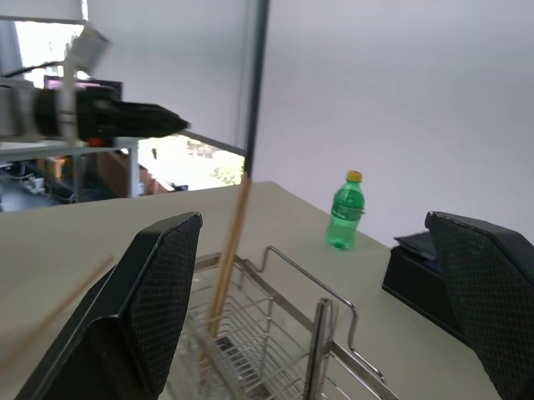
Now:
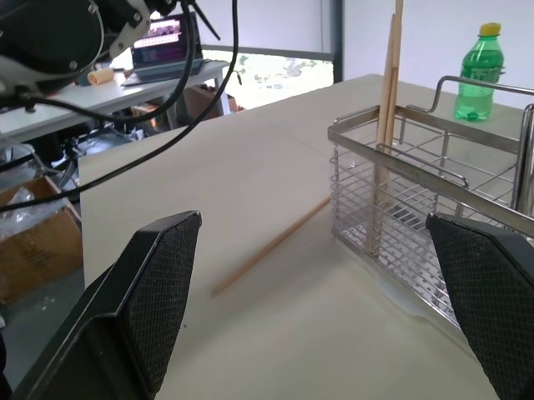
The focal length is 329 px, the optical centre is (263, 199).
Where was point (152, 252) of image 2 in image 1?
on the gripper
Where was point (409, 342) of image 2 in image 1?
out of view
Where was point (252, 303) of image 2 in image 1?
out of view
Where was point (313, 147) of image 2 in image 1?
hidden
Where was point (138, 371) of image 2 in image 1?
on the gripper
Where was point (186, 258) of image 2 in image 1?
on the gripper
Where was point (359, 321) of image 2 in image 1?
out of view
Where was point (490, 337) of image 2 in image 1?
on the gripper
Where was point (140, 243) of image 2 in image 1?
on the gripper
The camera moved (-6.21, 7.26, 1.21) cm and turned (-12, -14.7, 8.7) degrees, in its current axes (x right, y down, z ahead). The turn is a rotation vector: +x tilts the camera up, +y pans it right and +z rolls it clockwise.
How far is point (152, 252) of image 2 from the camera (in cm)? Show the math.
In image 1: it moves with the camera, so can't triangulate
Depth ≈ 7.0 cm
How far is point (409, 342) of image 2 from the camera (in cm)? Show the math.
In image 1: out of view, so can't triangulate
Depth ≈ 26.3 cm
